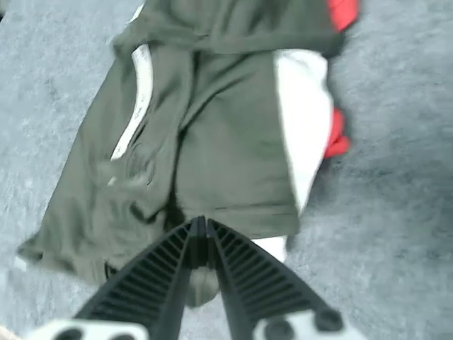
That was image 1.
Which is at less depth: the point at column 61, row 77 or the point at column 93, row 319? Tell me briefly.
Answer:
The point at column 93, row 319 is nearer the lens.
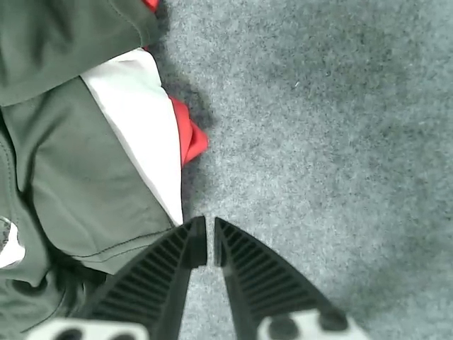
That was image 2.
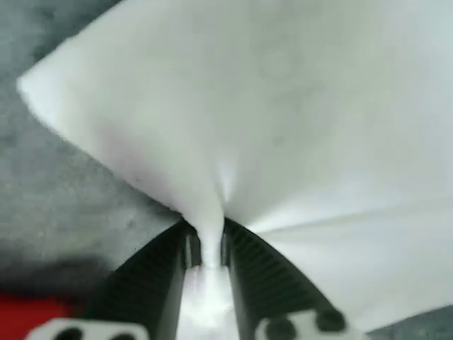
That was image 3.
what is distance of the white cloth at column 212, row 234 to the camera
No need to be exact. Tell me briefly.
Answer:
Around 163 mm.
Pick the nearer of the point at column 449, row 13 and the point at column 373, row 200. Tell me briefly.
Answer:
It looks like the point at column 449, row 13 is nearer.
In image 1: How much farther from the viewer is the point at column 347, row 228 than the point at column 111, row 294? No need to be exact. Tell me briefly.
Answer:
Roughly 115 mm farther from the camera.
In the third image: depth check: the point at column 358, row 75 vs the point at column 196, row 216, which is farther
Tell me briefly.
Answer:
The point at column 196, row 216 is farther.
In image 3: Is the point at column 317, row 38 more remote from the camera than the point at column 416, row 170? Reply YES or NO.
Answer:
NO
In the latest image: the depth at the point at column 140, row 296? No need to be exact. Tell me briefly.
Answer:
That's 107 mm.
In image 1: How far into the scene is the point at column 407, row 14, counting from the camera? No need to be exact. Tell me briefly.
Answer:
About 210 mm.
